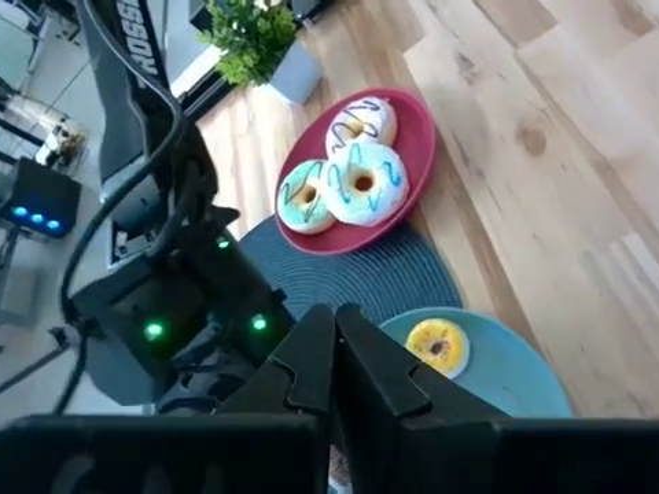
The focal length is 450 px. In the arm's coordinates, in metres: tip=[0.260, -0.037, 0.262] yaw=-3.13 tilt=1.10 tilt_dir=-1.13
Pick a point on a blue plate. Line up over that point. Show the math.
Blue plate: at (508, 376)
Where the gripper would land: (578, 461)
Gap right in the picture ~ -0.026 m
Gap up in the picture ~ 0.058 m
Picture right, in the arm's axes = (cos(yaw), sin(yaw)) = (cos(-3.13), sin(-3.13)) = (-1.000, -0.012)
Picture up, in the arm's axes = (-sin(yaw), cos(yaw)) = (0.012, -1.000)
Move = gap right * picture right + gap up * picture up = -0.026 * (-1.000, -0.012) + 0.058 * (0.012, -1.000) = (0.027, -0.058) m
Goal = tip + move = (0.260, -0.037) + (0.027, -0.058) = (0.287, -0.095) m
Length of the move = sqrt(0.027**2 + (-0.058)**2) = 0.064 m
Lined up already (within 0.02 m)? 0.064 >= 0.02, so no
